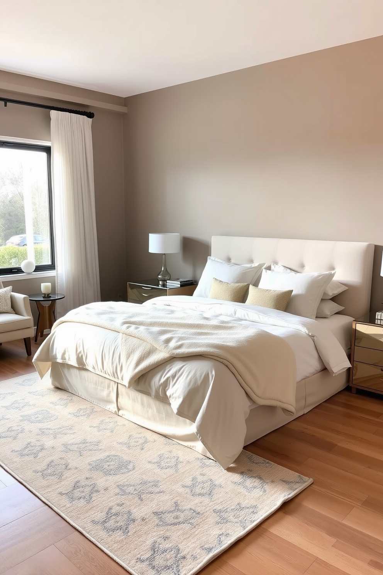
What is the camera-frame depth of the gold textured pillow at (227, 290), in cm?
410.9
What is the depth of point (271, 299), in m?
3.717
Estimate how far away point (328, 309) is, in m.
3.836
